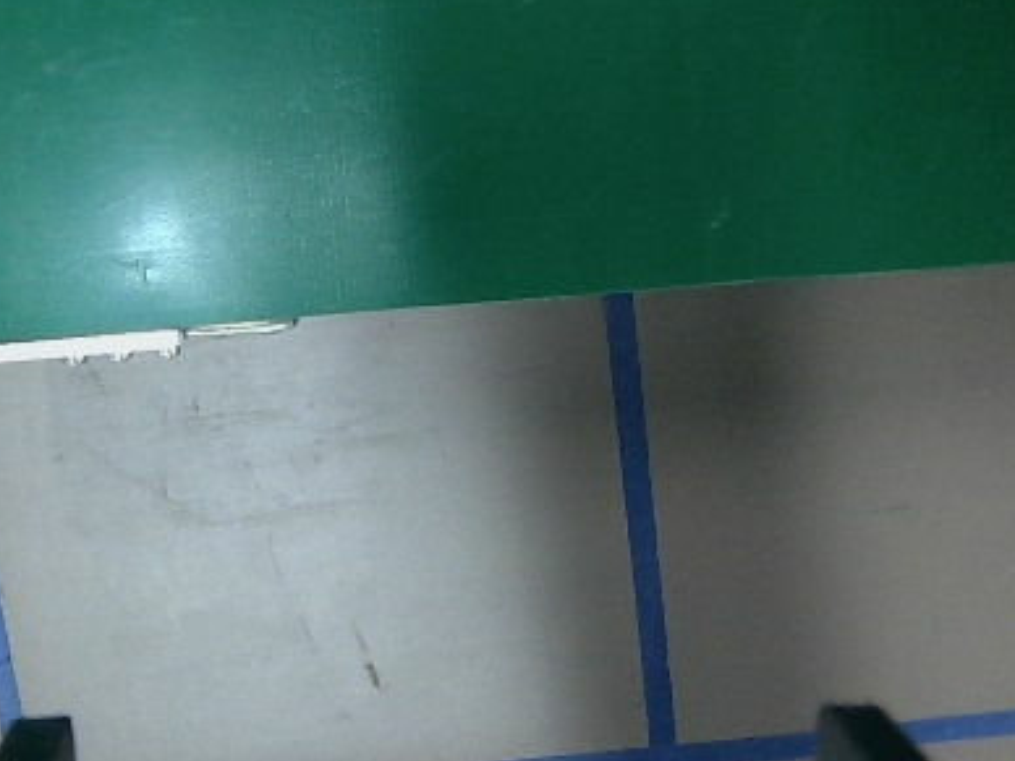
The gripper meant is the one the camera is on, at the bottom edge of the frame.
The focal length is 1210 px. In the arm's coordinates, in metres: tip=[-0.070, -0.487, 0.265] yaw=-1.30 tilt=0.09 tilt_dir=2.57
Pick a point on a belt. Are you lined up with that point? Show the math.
Belt: at (545, 14)
Going straight down, the gripper lands at: (430, 340)
Offset right in the image ~ 0.032 m
Offset up in the image ~ 0.107 m
Image right, in the arm's axes = (cos(yaw), sin(yaw)) = (cos(-1.30), sin(-1.30)) = (0.267, -0.964)
Image up, in the arm's axes = (-sin(yaw), cos(yaw)) = (0.964, 0.267)
Move = offset right * image right + offset up * image up = 0.032 * (0.267, -0.964) + 0.107 * (0.964, 0.267) = (0.112, -0.002) m
Goal = tip + move = (-0.070, -0.487) + (0.112, -0.002) = (0.042, -0.489) m
Length of the move = sqrt(0.112**2 + (-0.002)**2) = 0.112 m
Lined up (within 0.02 m)? 0.112 >= 0.02, so no
